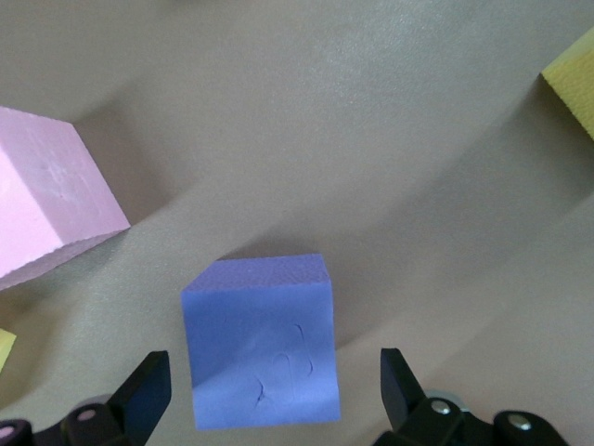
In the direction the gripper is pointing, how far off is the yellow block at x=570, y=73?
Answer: About 2.4 centimetres.
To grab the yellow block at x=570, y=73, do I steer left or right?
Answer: Right.
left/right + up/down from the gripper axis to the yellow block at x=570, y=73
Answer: 14.4 centimetres right; 13.1 centimetres up.
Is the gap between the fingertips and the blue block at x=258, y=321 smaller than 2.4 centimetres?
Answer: No.
